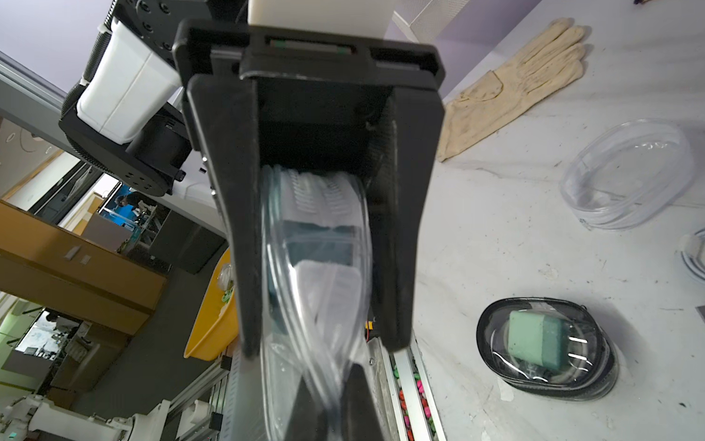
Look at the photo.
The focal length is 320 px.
> How far is the point at (535, 312) to the mint adapter located at (536, 338)? Roughly is fine.
about 2 cm
> how far between the point at (629, 31) and the point at (603, 82)
Roughly is fine.
about 7 cm
> How far back from the lens is the point at (646, 365)? Roughly is fine.
about 28 cm
> How much farther from the camera is the point at (200, 348) than the point at (660, 16)? Roughly is fine.
about 34 cm
> Checking: how far is the mint adapter located at (536, 338) from my camera right now? Roughly is fine.
about 31 cm
